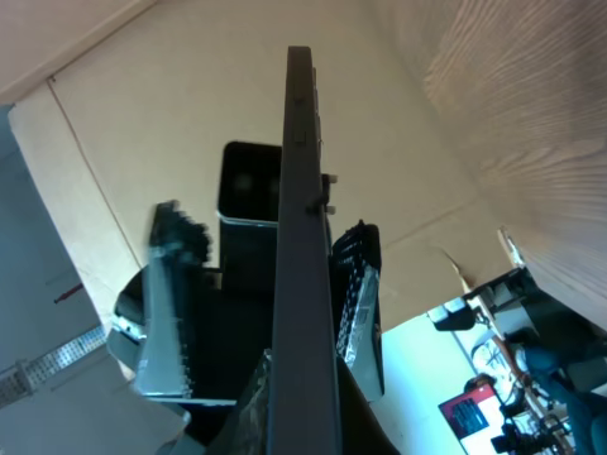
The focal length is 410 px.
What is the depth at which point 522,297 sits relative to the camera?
326.0cm

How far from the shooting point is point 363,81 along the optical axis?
763mm

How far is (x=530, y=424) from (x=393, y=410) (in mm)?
1734

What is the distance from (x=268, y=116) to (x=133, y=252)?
0.389m

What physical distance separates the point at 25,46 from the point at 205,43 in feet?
0.986

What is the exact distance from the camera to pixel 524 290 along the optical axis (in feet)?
10.701

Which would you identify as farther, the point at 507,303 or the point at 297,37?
the point at 507,303

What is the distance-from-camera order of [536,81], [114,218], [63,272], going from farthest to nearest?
[63,272] > [114,218] > [536,81]

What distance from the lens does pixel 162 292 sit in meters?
0.183

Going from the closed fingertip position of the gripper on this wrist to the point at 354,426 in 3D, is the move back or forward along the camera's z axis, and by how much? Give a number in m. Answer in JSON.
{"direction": "back", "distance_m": 0.034}

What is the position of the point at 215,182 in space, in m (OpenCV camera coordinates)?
(-0.171, -0.088, 0.809)

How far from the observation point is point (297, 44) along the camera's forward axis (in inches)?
30.15

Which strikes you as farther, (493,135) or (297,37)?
(297,37)

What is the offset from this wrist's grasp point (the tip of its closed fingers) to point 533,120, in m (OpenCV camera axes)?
(0.216, -0.136, 0.286)

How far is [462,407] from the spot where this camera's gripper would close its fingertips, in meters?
2.816

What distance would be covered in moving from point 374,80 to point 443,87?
0.640 ft

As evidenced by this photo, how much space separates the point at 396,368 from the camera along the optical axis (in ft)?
11.881

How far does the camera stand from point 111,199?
84.1 cm

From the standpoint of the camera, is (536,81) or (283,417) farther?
(536,81)

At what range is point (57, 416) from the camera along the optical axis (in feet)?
6.666

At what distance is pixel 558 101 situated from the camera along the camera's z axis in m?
0.320

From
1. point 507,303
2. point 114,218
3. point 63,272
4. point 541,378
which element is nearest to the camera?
point 114,218

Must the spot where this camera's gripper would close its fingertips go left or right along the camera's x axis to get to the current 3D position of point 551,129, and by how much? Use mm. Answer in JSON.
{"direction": "right", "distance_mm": 219}

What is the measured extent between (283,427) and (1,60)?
0.888 m

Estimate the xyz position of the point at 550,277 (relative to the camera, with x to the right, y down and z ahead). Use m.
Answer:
(0.386, 0.078, 0.624)

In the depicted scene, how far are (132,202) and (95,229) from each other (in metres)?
0.099

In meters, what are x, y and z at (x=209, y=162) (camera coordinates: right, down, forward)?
(-0.183, -0.127, 0.806)
